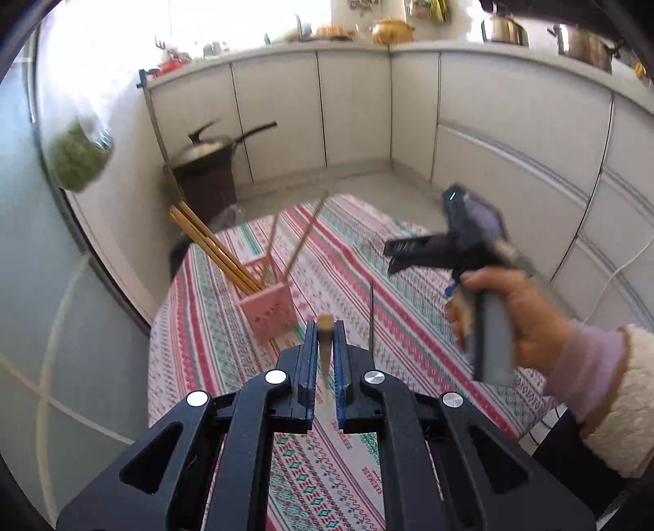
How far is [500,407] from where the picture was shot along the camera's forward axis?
0.242m

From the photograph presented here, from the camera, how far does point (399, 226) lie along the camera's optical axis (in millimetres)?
560

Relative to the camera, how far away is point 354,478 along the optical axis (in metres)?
0.214

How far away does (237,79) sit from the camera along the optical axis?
0.855 meters

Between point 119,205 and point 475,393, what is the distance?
3.006ft

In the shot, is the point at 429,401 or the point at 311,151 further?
the point at 311,151

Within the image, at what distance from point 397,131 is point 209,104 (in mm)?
987

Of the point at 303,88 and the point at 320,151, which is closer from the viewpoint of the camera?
the point at 303,88

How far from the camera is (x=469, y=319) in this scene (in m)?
0.193

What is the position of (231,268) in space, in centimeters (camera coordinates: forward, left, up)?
(32.9, 13.1, -0.2)

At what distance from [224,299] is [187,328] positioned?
90 mm

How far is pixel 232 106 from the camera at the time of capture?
93.7 cm

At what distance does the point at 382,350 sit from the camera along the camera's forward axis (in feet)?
1.122

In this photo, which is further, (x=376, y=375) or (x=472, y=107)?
(x=472, y=107)

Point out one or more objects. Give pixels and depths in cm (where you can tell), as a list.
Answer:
- wooden chopstick (326, 339): 12.5 cm
- glass panel (61, 327)
- patterned tablecloth (360, 262): 48.2 cm
- dark stand (209, 163): 82.3 cm
- pink perforated holder (268, 313): 33.2 cm

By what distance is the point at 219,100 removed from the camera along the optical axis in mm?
894

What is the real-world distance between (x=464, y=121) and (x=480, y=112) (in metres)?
0.096

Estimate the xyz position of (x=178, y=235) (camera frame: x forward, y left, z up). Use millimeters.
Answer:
(1014, 685, 149)
